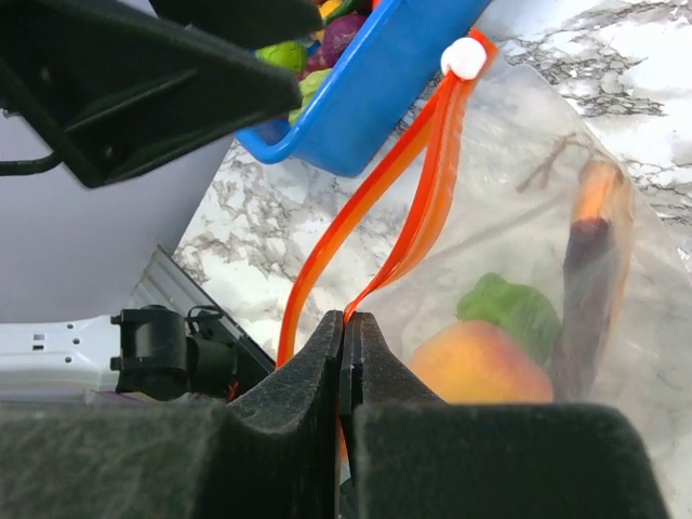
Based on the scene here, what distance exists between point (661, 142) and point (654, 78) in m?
0.06

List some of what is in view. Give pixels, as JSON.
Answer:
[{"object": "zipper", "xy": [417, 216]}, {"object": "dark meat slice", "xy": [591, 281]}]

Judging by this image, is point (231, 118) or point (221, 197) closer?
point (231, 118)

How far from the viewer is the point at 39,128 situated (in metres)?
0.16

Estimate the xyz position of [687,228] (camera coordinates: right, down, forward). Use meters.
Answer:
(0.248, -0.022, 0.324)

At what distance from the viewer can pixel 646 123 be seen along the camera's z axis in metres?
0.36

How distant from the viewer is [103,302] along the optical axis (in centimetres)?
76.3

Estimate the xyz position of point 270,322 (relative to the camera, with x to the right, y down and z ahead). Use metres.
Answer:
(-0.089, 0.076, 0.569)

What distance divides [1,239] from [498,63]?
2.150ft

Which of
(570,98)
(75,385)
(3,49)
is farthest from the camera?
(75,385)

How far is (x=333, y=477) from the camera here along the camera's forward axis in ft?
0.27

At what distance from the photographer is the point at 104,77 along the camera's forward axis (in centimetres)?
16.4

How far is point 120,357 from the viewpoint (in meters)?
0.45

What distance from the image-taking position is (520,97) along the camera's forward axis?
43.5cm

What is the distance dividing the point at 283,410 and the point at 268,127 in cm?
51.2

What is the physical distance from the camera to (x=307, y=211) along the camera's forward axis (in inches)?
22.91

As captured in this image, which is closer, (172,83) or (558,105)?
(172,83)

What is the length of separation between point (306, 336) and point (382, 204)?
0.17 metres
